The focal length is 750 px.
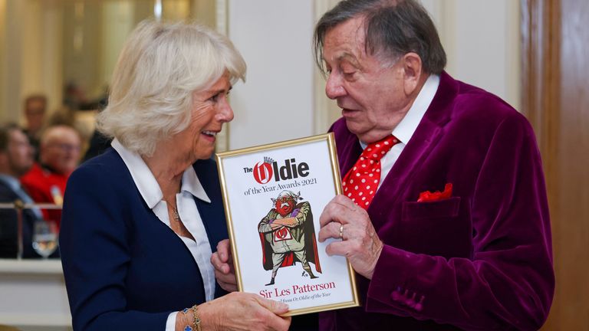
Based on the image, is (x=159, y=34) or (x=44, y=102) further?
(x=44, y=102)

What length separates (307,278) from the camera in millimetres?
1979

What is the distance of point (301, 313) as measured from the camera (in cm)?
196

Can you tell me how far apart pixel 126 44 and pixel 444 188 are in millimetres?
1010

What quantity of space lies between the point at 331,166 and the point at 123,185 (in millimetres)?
599

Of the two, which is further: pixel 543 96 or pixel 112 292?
pixel 543 96

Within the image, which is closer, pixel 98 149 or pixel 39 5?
pixel 98 149

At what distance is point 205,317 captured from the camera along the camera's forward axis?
1.97 meters

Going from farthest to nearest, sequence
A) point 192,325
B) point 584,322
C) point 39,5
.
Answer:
point 39,5
point 584,322
point 192,325

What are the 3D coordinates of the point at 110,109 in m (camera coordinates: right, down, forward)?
(-0.54, -0.16, 2.21)

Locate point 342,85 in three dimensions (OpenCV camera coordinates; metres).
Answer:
(0.14, -0.23, 2.17)

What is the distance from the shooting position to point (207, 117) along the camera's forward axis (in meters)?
2.21

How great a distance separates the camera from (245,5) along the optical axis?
11.2ft

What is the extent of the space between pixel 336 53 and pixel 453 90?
0.36m

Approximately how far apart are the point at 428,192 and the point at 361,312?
409 mm

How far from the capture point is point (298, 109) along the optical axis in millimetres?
3404

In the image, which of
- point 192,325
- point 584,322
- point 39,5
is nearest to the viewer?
point 192,325

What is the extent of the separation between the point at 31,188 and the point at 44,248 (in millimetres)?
636

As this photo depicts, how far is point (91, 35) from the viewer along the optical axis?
15.3ft

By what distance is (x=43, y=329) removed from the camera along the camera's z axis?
138 inches

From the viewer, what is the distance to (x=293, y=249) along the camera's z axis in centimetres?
199

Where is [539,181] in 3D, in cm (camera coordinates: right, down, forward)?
(66, 4, 200)

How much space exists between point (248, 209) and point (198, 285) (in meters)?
0.33
